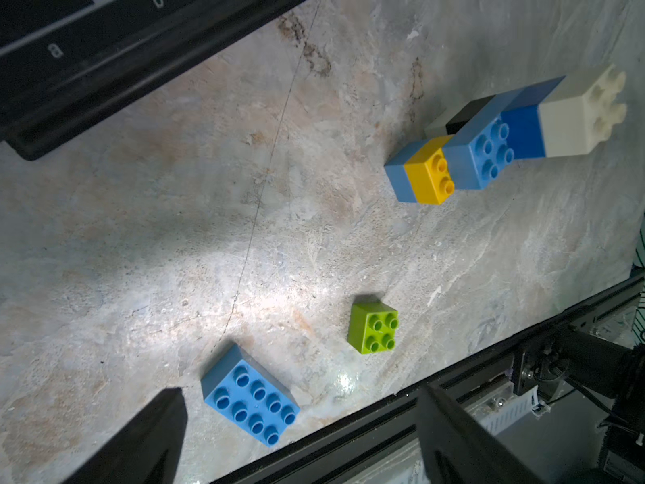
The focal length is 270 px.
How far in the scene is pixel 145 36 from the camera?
96 mm

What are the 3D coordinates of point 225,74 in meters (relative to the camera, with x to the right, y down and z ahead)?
(-0.054, -0.087, 0.148)

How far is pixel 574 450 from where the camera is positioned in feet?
1.77

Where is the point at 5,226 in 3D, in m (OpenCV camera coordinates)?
(-0.144, -0.007, 0.111)

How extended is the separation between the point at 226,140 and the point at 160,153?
36mm

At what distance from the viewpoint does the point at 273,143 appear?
167mm

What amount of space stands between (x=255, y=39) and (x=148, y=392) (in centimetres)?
20.3

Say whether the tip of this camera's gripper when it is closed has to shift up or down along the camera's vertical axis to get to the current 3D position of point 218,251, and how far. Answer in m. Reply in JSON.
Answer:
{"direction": "up", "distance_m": 0.046}

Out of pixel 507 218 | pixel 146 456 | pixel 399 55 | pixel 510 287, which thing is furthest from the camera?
pixel 510 287

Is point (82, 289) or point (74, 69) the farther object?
point (82, 289)

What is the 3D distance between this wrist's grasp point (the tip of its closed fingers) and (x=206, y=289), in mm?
95

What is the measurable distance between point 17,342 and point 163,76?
0.465 feet

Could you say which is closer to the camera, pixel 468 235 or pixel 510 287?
pixel 468 235

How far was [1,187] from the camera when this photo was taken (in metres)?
0.11

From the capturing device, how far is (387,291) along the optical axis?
23.7cm

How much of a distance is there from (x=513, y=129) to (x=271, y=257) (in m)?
0.17

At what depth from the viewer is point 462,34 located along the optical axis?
0.754 ft

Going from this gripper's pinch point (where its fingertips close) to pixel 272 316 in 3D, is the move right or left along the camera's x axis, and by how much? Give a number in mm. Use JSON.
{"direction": "left", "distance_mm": 27}

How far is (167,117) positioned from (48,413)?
0.522 feet

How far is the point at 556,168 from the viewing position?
1.104ft

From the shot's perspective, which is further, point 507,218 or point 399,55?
point 507,218

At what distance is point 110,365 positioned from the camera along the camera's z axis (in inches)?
5.54

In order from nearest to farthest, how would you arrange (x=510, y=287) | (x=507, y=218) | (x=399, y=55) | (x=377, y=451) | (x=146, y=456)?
(x=146, y=456) → (x=399, y=55) → (x=377, y=451) → (x=507, y=218) → (x=510, y=287)

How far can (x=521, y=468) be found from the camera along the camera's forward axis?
0.06 meters

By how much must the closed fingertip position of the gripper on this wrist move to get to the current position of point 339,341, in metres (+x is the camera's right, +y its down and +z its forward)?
(0.021, 0.023, 0.126)

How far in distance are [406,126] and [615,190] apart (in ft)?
1.34

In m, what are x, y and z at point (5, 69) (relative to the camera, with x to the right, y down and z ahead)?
(-0.102, -0.052, 0.079)
